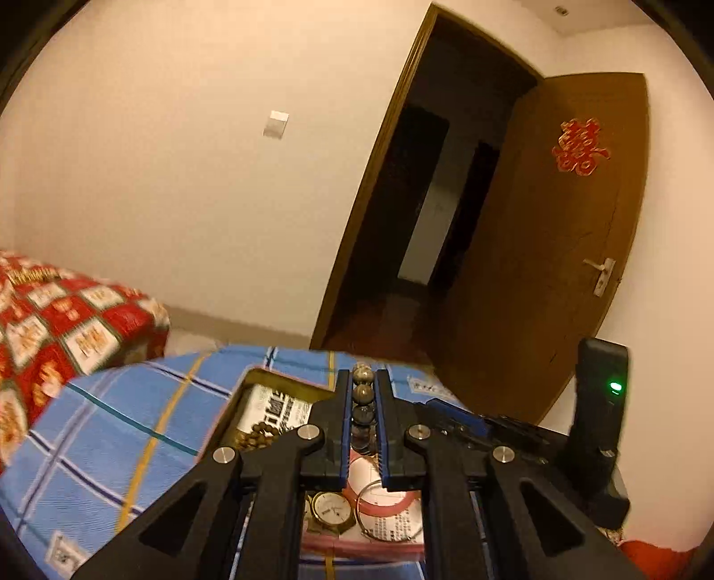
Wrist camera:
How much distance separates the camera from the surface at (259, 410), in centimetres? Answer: 24.0
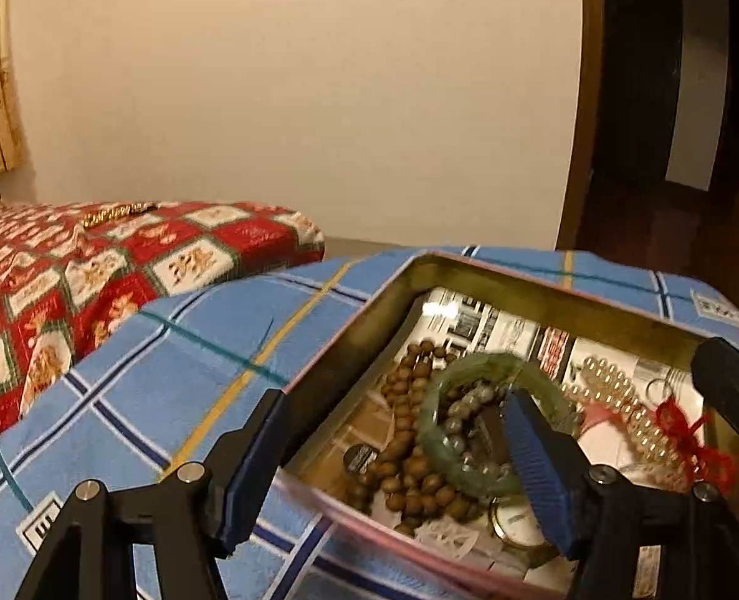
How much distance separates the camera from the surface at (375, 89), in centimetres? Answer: 106.2
